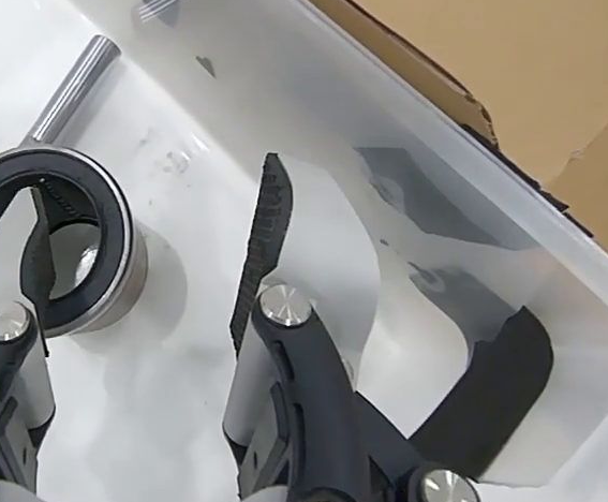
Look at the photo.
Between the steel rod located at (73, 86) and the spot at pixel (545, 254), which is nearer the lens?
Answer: the spot at pixel (545, 254)
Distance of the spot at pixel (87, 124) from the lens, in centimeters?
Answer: about 19.7 centimeters
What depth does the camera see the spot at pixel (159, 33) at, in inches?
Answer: about 7.0 inches
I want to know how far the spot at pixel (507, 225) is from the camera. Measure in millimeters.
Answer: about 123 millimeters
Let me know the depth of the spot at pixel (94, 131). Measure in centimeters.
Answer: about 19.7 centimeters
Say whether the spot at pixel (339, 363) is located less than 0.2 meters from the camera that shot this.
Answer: yes
